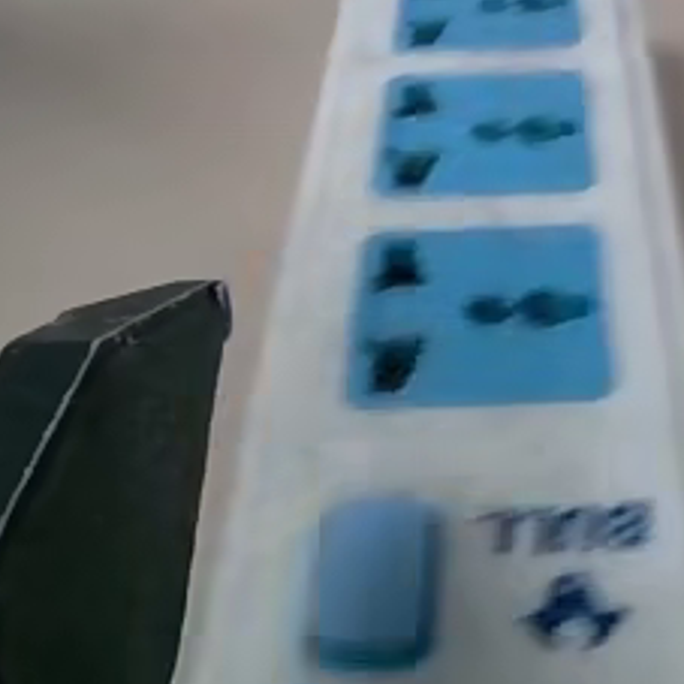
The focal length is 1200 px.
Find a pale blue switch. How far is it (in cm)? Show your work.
Position in the image: (375, 586)
Edges: (370, 669), (379, 494)
Apparent span = sqrt((379 - 370)**2 + (669 - 494)**2) = 175 px
Actual span ~ 1.9 cm
Depth = focal length * actual span / apparent span = 1200 * 1.9 / 175 = 13.0 cm
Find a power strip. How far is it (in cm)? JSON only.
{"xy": [474, 577], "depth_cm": 12.7}
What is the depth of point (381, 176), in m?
0.18
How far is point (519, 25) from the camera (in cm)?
22.2
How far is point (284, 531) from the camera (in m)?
0.13
